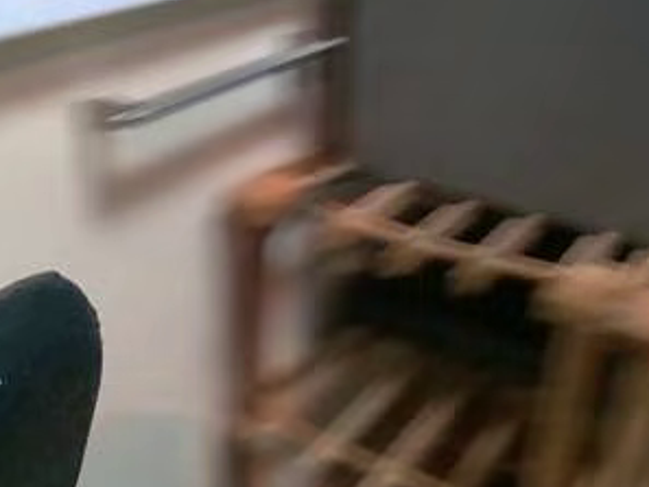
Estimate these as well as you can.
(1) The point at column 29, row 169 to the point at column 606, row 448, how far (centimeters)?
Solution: 34.5 cm
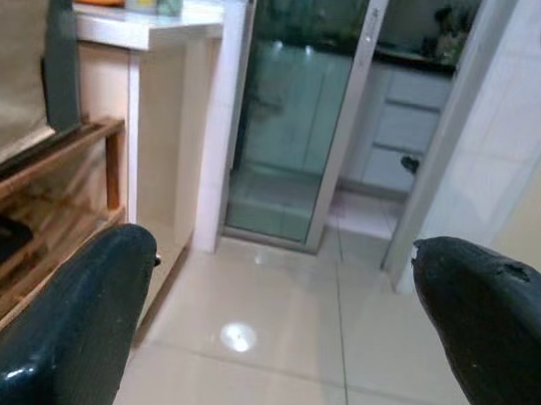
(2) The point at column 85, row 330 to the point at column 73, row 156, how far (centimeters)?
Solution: 59.0 cm
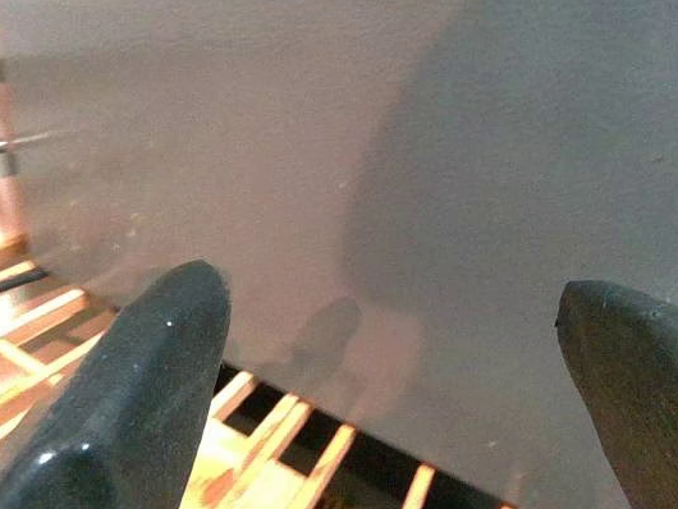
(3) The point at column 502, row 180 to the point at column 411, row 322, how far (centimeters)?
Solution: 7.6 cm
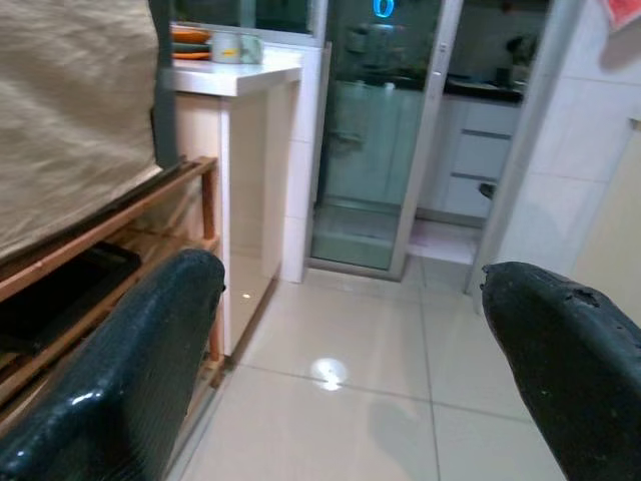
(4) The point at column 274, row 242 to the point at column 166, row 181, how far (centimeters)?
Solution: 62.6 cm
